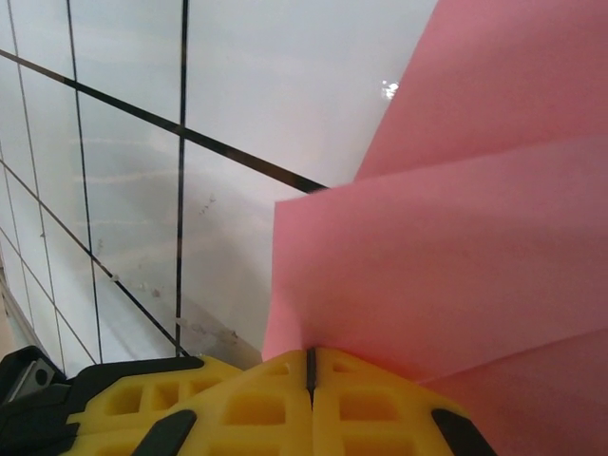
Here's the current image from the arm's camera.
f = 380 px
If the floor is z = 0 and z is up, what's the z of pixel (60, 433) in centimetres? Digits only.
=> 5.8
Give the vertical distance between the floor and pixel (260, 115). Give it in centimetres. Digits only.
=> 0.0
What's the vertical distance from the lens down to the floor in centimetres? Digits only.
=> 7.5
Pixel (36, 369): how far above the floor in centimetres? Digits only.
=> 5.3
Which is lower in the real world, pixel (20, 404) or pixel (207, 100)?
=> pixel (207, 100)
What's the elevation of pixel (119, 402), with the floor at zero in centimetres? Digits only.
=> 4.2
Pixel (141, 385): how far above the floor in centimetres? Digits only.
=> 3.5
